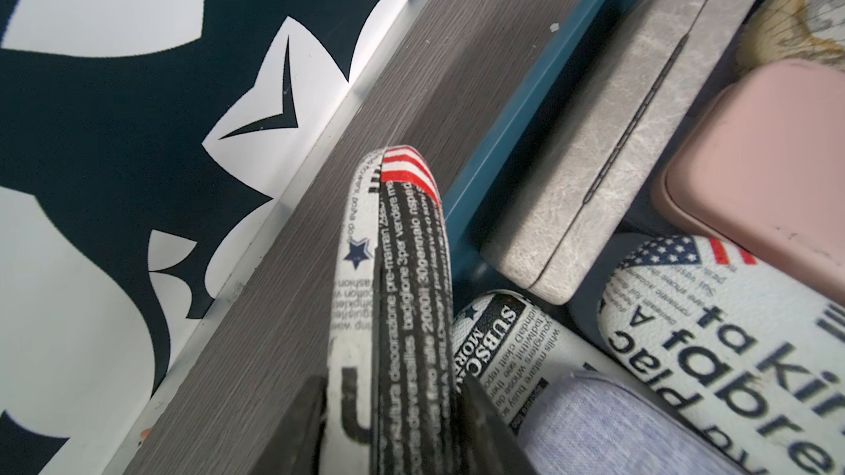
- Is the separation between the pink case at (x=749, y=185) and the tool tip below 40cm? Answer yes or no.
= Yes
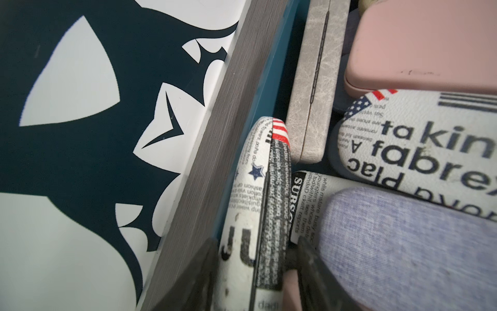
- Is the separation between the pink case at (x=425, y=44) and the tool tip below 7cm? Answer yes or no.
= No
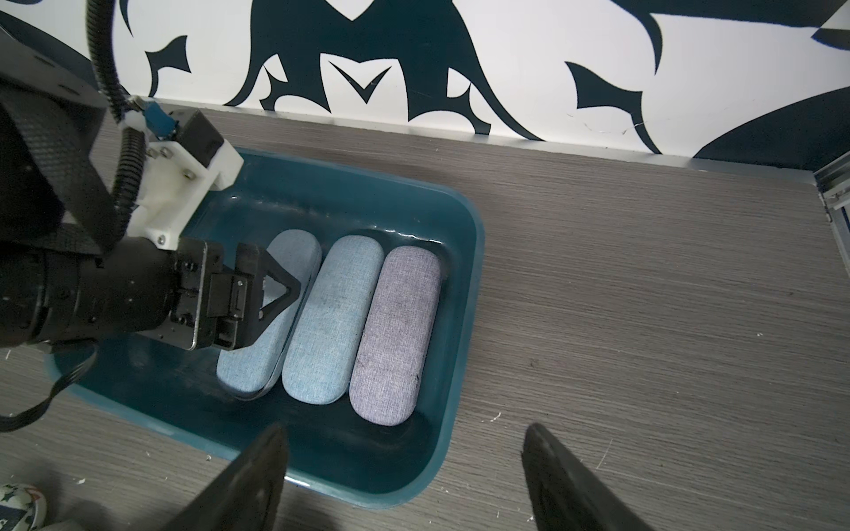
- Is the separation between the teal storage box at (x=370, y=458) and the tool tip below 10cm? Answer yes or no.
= No
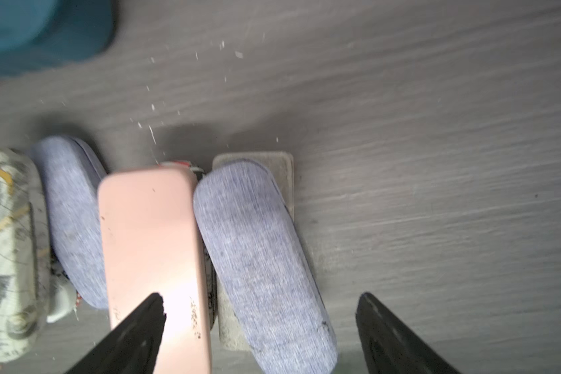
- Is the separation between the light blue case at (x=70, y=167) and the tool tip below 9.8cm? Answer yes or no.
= No
